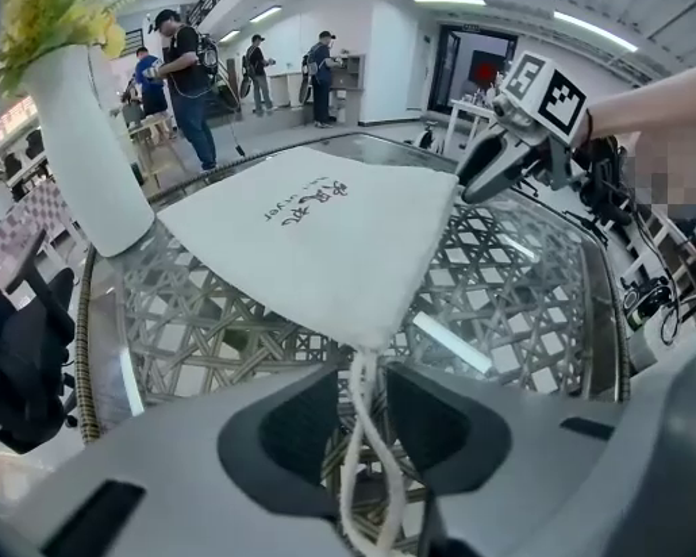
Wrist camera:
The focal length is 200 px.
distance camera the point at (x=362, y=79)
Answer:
Around 103.9 inches
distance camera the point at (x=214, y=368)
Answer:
Around 4.8 inches
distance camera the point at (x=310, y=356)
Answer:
Around 5.5 inches
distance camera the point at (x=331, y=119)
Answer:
Around 132.6 inches
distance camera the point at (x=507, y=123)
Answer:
Around 6.4 inches
